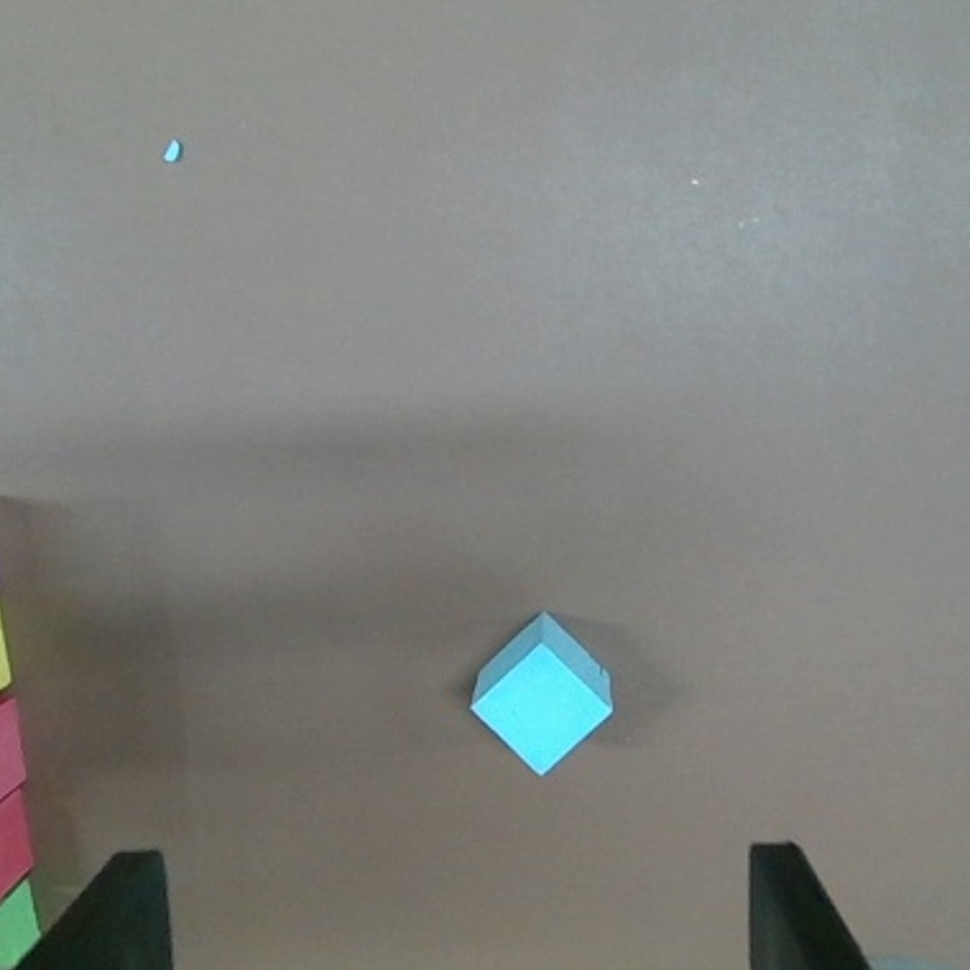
Aligning the TCP with the light blue block located at <539, 693> requires a shift to the right.
Depth-wise, along the approach, the light blue block located at <539, 693> lies in front of the fingers by 39.3 cm.
